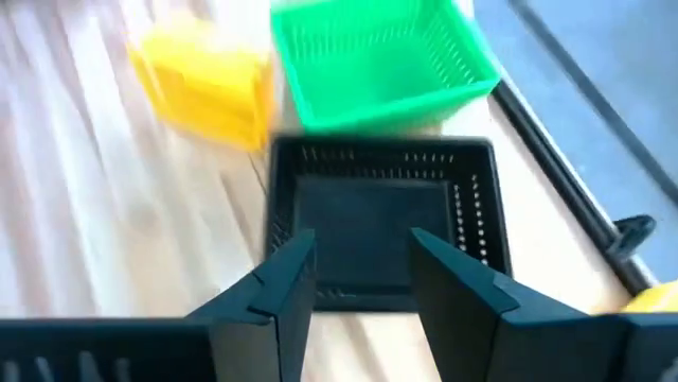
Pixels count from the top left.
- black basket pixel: (382, 222)
